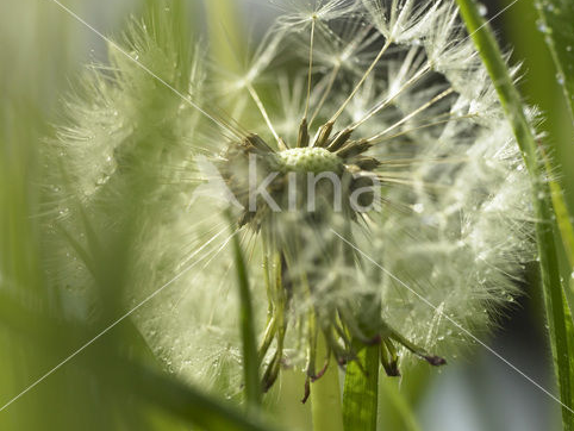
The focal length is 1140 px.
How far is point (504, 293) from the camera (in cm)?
11.2
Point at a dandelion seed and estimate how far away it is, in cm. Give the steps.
Pixel: (319, 183)
Edges: (87, 205), (523, 173)
Apparent size = √((523 − 87)² + (205 − 173)²) = 437 px
Real size ≈ 4.4 cm
Depth = focal length × real size / apparent size = 1140 × 4.4 / 437 = 11.5 cm
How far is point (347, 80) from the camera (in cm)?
14.8
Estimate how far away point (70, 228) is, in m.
0.102
